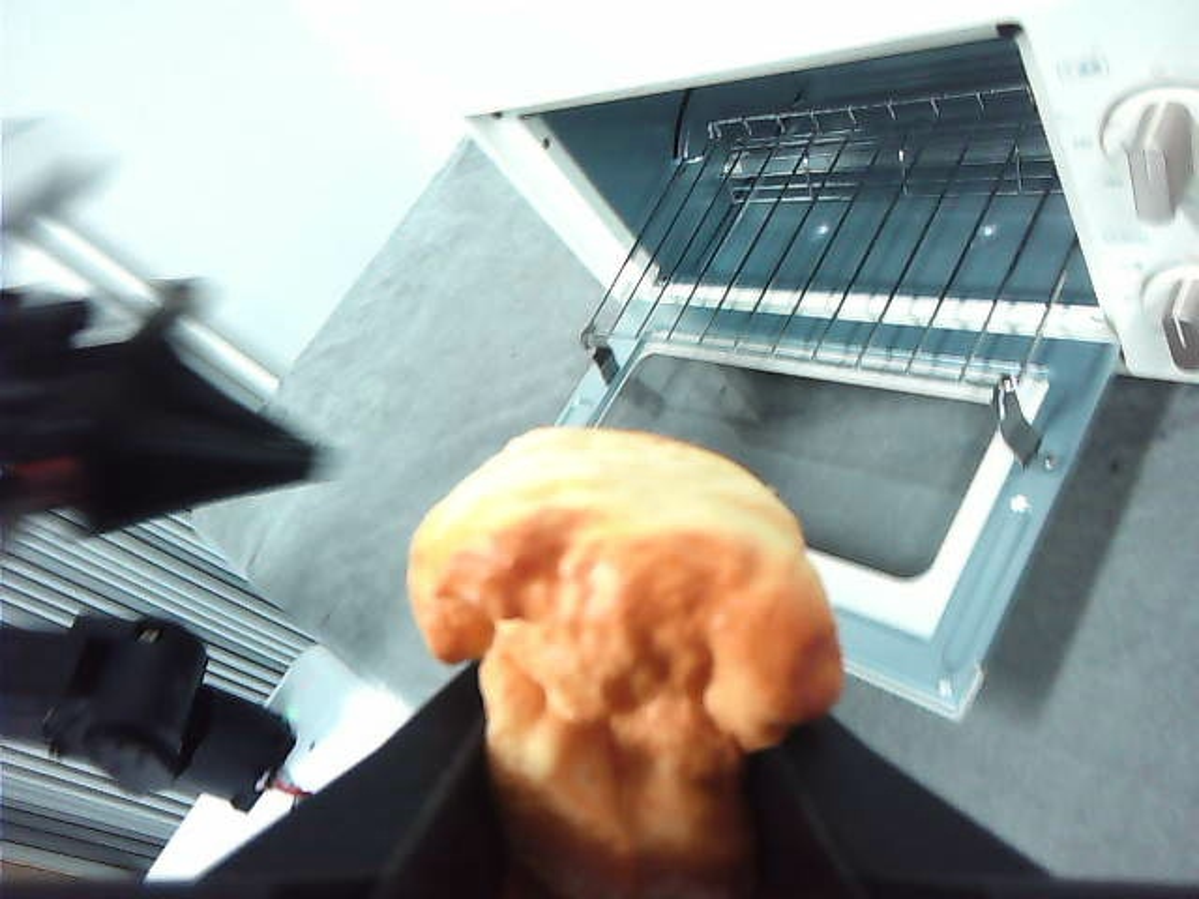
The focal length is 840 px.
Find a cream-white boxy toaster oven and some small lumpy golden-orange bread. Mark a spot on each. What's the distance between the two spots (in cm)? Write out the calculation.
Cream-white boxy toaster oven: at (750, 49), depth ~ 30.3 cm
Small lumpy golden-orange bread: at (626, 618), depth ~ 8.0 cm
Offset in the image plane ~ 16.6 cm
Depth offset = 30.3 - 8.0 = 22.3 cm
Straight-line distance = sqrt(offset in the image plane**2 + depth offset**2) = sqrt(16.6**2 + 22.3**2) = 27.8 cm
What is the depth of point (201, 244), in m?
1.46
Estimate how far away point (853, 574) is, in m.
0.37
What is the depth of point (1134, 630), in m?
0.32
